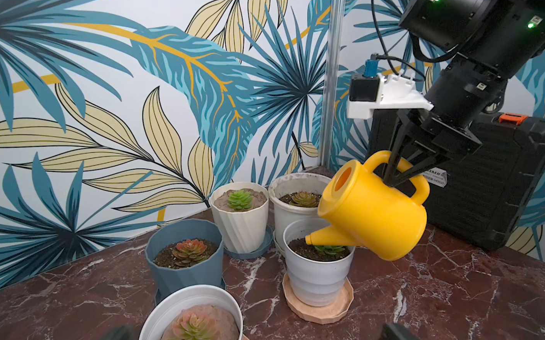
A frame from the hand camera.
Input: How much distance separates the camera from the white pot near <317, 277> (m)?
Output: 0.431m.
Input: Does the camera see the point at <544, 209> from a shorter distance than the point at <522, 1>?
Output: No.
Input: Need depth of the point at <477, 262> from the camera. Use m.
Output: 0.600m.
Input: In terms of distance to the camera, which is greater: the point at <477, 247> or the point at <210, 297>?
Output: The point at <477, 247>.
